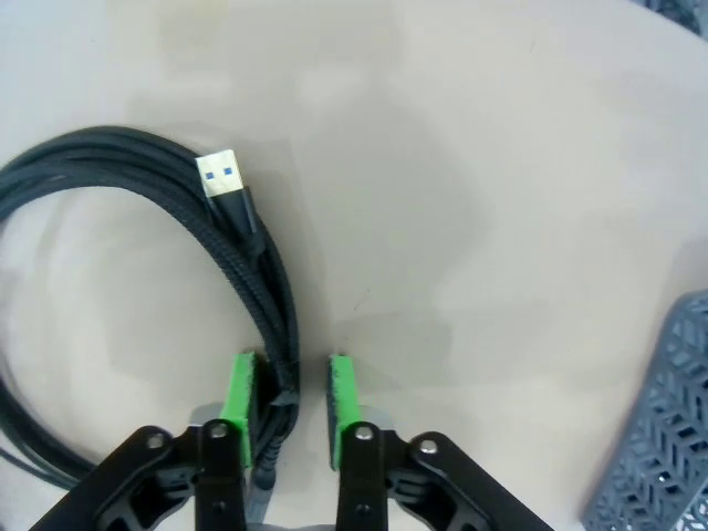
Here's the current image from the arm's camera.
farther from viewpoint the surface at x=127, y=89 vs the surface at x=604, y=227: The surface at x=604, y=227.
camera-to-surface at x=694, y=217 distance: 0.156 m.
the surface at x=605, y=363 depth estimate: 0.178 m.
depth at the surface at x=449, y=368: 0.164 m.
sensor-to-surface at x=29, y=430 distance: 0.144 m.
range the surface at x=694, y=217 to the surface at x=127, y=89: 0.261 m.
